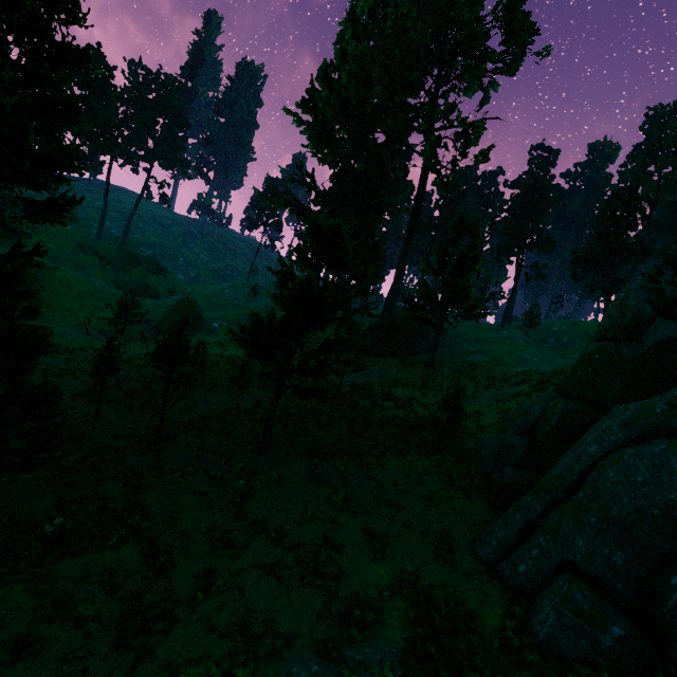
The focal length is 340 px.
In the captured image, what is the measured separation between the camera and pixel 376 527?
467 inches

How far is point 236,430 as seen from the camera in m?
19.2

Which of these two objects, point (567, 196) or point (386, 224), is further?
point (567, 196)

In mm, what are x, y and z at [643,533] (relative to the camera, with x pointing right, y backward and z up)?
(8241, -9141, -5270)

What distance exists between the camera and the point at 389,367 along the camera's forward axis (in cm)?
3441

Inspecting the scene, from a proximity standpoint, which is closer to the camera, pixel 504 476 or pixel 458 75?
pixel 504 476

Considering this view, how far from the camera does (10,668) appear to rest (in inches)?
262

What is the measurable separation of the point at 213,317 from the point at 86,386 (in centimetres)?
2214

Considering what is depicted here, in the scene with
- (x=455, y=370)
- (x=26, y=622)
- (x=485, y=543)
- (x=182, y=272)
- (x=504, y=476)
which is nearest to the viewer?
(x=26, y=622)

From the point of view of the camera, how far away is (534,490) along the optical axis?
11.7 metres

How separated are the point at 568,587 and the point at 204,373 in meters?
29.8

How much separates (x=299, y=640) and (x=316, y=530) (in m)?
3.56

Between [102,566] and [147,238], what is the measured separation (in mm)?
84165

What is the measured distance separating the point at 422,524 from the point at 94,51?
80.6 meters

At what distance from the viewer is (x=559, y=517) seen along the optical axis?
10.4 meters

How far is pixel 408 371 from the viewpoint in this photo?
3347 centimetres

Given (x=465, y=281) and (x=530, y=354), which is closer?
(x=465, y=281)

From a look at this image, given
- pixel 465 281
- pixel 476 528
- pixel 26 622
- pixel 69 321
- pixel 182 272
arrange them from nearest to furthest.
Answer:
pixel 26 622
pixel 476 528
pixel 465 281
pixel 69 321
pixel 182 272

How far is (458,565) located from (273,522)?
243 inches

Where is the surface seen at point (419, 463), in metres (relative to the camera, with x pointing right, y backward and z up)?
(3.83, -16.00, -5.93)

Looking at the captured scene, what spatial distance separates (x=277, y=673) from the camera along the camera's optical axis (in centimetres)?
702

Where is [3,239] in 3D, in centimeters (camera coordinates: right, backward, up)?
(-4710, -4762, 1392)

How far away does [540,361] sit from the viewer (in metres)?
39.4
